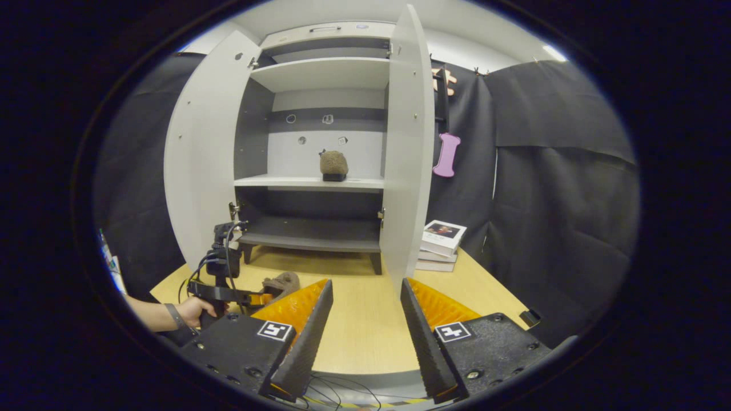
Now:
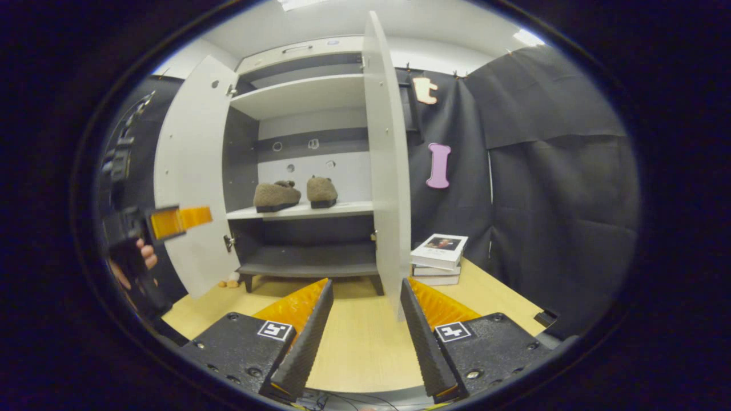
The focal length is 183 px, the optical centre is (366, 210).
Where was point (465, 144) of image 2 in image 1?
[475, 138]
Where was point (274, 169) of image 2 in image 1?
[285, 140]
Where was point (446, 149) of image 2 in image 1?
[457, 140]
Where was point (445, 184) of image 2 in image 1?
[450, 173]
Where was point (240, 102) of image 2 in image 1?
[260, 74]
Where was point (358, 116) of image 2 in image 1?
[376, 97]
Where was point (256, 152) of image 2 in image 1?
[269, 122]
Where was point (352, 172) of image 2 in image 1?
[364, 149]
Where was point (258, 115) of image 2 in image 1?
[275, 87]
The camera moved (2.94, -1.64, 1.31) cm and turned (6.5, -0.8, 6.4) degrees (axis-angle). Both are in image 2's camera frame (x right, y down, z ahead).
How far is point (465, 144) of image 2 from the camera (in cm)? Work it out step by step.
Match in image 1: (475, 138)
Lens distortion: too large to triangulate
Depth ≈ 93.0 cm
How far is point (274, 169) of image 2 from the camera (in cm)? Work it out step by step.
Match in image 1: (285, 140)
Lens distortion: too large to triangulate
Depth ≈ 70.9 cm
